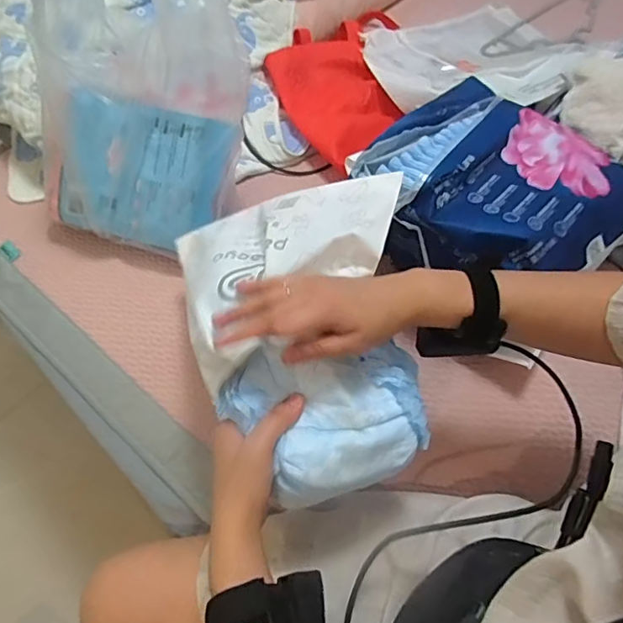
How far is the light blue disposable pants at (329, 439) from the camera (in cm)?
40.7
